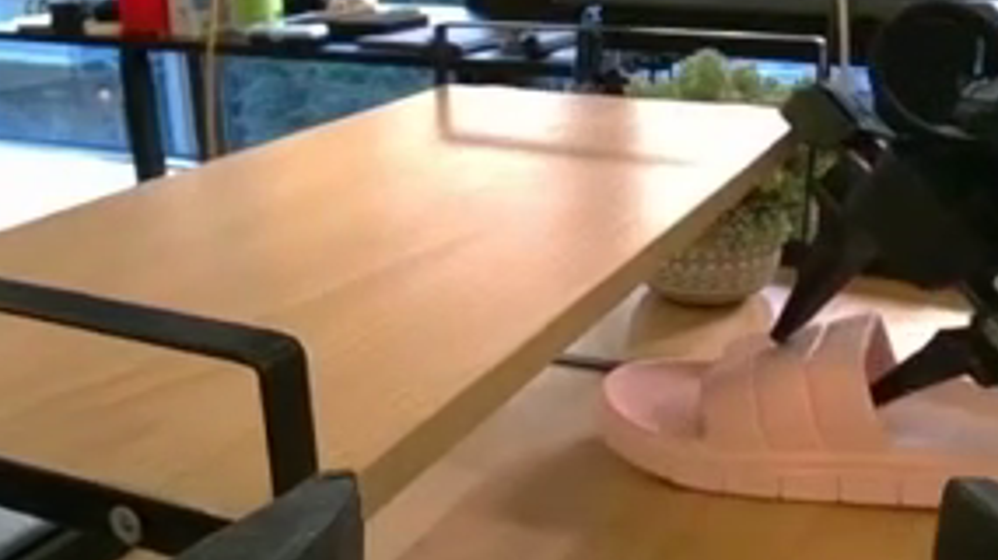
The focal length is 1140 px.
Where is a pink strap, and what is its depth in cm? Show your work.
Position in the image: (782, 390)
Edge pixels: (705, 383), (870, 383)
Size in pixels = 870 - 705 = 165 px
Real size: about 7.3 cm
Depth = focal length * real size / size in pixels = 1140 * 7.3 / 165 = 50.4 cm
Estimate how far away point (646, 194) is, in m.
0.417
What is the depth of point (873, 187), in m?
0.470
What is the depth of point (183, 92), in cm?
308.2
